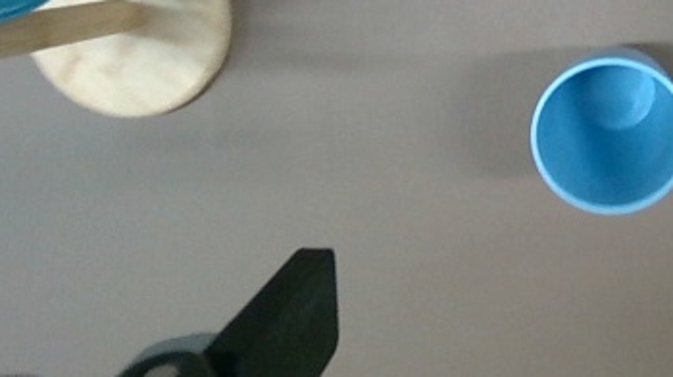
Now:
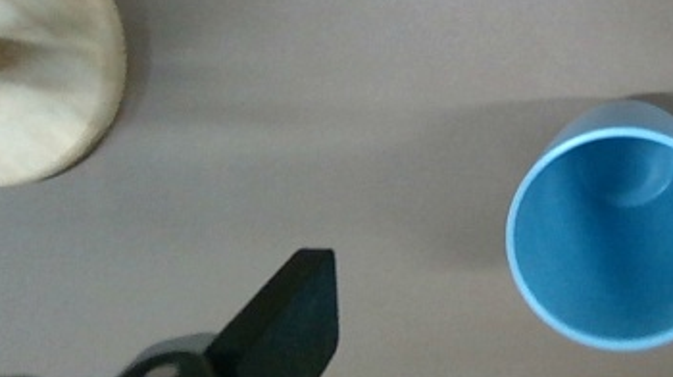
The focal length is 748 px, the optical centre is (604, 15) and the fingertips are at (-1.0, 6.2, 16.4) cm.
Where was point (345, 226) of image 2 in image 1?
[400, 146]
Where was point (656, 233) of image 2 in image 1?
[639, 146]
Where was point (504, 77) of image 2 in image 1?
[523, 31]
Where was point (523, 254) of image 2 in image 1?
[543, 148]
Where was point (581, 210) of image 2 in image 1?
[583, 126]
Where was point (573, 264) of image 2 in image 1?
[577, 161]
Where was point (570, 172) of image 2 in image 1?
[573, 98]
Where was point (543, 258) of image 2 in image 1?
[554, 152]
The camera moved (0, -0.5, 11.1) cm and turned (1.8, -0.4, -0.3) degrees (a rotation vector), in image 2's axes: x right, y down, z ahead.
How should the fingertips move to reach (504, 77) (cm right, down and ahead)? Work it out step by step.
In image 1: (523, 31)
Lens distortion: small
Without the rotation = (523, 31) rotated by (-1.8, 0.4, 0.3) degrees = (528, 54)
Parallax in x = 528 − 504 = 24 px
Pixels from centre = 528 − 604 = -76 px
Depth = (focal length × move right − pixels from centre × move ahead) ÷ parallax = (748 × 0 − (-76) × 11.1) ÷ 24 = (0 − (-843.6)) ÷ 24 = 843.6 ÷ 24 = 35.1 cm
Right of the camera = (x − centre x) × depth ÷ focal length = (504 − 604) × 35.1 ÷ 748 = -4.7 cm
Down from the camera = (y − centre y) × depth ÷ focal length = (77 − 15) × 35.1 ÷ 748 = 2.9 cm
Offset = (right, down, depth) − fingertips = (-4.7, 2.9, 35.1) − (-1.0, 6.2, 16.4) = (-3.7, -3.3, 18.7) cm
Would closing now pinch that exact spot? no
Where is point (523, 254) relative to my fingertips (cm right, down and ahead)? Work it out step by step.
In image 1: (543, 148)
Lens distortion: small
Without the rotation = (543, 148) rotated by (-1.8, 0.4, 0.3) degrees = (547, 172)
Parallax in y = 172 − 254 = -82 px
Pixels from centre = 172 − 15 = 157 px
Depth = (focal length × move down − pixels from centre × move ahead) ÷ parallax = (748 × (-0.5) − 157 × 11.1) ÷ (-82) = (-374 − 1742.7) ÷ (-82) = -2116.7 ÷ (-82) = 25.8 cm
Right of the camera = (x − centre x) × depth ÷ focal length = (523 − 604) × 25.8 ÷ 748 = -2.8 cm
Down from the camera = (y − centre y) × depth ÷ focal length = (254 − 15) × 25.8 ÷ 748 = 8.2 cm
Offset = (right, down, depth) − fingertips = (-2.8, 8.2, 25.8) − (-1.0, 6.2, 16.4) = (-1.8, 2.0, 9.4) cm
Would closing now pinch that exact spot? no
